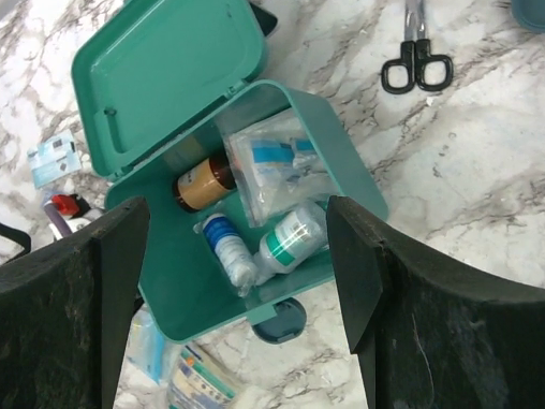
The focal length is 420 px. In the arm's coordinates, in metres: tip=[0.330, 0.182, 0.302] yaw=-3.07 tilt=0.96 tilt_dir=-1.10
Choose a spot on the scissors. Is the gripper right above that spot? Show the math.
Scissors: pixel (415, 59)
Spot straight below the gripper: (389, 164)
Gap right in the image: about 0.024 m
Gap up in the image: about 0.097 m
Image right, in the arm's axes = (cos(yaw), sin(yaw)) = (cos(-3.07), sin(-3.07)) = (-0.997, -0.072)
Image up, in the arm's axes = (-sin(yaw), cos(yaw)) = (0.072, -0.997)
Move = gap right * image right + gap up * image up = 0.024 * (-0.997, -0.072) + 0.097 * (0.072, -0.997) = (-0.017, -0.098) m
Goal = tip + move = (0.330, 0.182) + (-0.017, -0.098) = (0.313, 0.084) m
Distance to move = sqrt((-0.017)^2 + (-0.098)^2) = 0.099 m
Lined up (within 0.02 m)? 0.099 >= 0.02, so no
